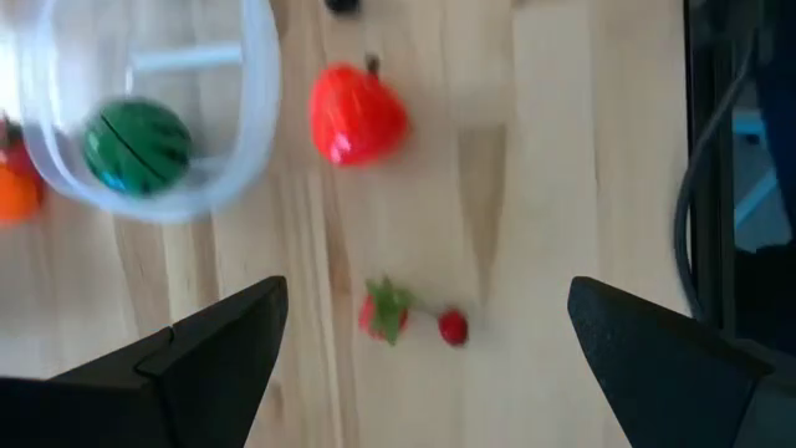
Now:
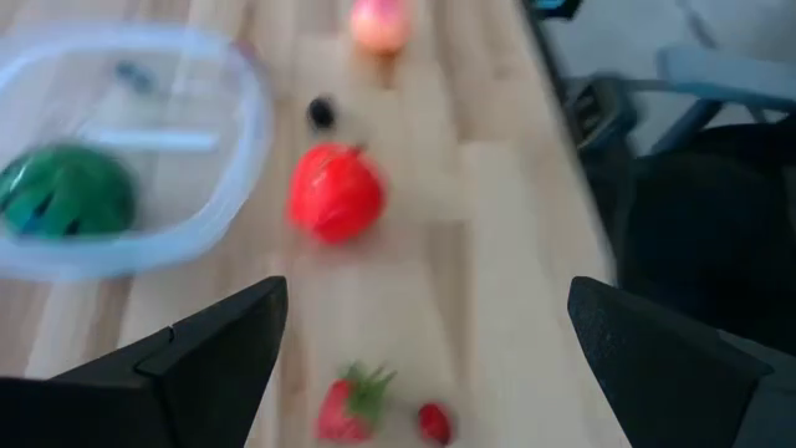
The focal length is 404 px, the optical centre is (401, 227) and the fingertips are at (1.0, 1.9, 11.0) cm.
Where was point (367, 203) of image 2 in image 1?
[388, 128]
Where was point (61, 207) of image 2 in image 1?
[130, 171]
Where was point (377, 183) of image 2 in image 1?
[396, 105]
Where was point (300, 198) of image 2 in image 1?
[319, 130]
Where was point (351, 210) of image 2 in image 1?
[370, 140]
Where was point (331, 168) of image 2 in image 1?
[341, 101]
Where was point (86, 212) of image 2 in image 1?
[149, 169]
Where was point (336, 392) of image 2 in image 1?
[367, 305]
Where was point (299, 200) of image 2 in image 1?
[319, 132]
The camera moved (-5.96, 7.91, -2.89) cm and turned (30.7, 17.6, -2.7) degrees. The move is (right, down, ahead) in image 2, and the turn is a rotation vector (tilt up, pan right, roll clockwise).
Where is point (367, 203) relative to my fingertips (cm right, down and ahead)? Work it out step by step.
Match in image 1: (388, 128)
Lens distortion: small
Without the rotation = (388, 128) rotated by (-30.7, -17.6, 2.7) degrees = (254, 349)
Shift in y = 349 - 203 = 146 px
Pixels from centre = 349 - 227 = 122 px
Depth = (focal length * move down - pixels from centre * move ahead) / shift = (404 * 7.91 - 122 * (-2.89)) / 146 = (3195.64 - (-352.58)) / 146 = 3548.22 / 146 = 24.3 cm
Right of the camera = (x - centre x) * depth / focal length = (367 - 401) * 24.3 / 404 = -2.0 cm
Down from the camera = (y - centre y) * depth / focal length = (203 - 227) * 24.3 / 404 = -1.4 cm
From the fingertips = (right, down, depth) - fingertips = (-2.0, -1.4, 24.3) - (1.0, 1.9, 11.0) = (-3.0, -3.3, 13.3) cm
Would the fingertips close on that exact spot? no
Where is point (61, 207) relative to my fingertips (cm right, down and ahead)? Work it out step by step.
Match in image 1: (130, 171)
Lens distortion: small
Without the rotation = (130, 171) rotated by (-30.7, -17.6, 2.7) degrees = (-143, 396)
Shift in x = -143 - 61 = -204 px
Pixels from centre = -143 - 401 = -544 px
Depth = (focal length * move right - pixels from centre * move ahead) / shift = (404 * (-5.96) - (-544) * (-2.89)) / (-204) = (-2407.84 - 1572.16) / (-204) = -3980 / (-204) = 19.5 cm
Right of the camera ~ -16.6 cm
Down from the camera ~ -1.0 cm
From the fingertips = (right, down, depth) - fingertips = (-16.6, -1.0, 19.5) - (1.0, 1.9, 11.0) = (-17.6, -2.9, 8.5) cm
Would the fingertips close on that exact spot? no
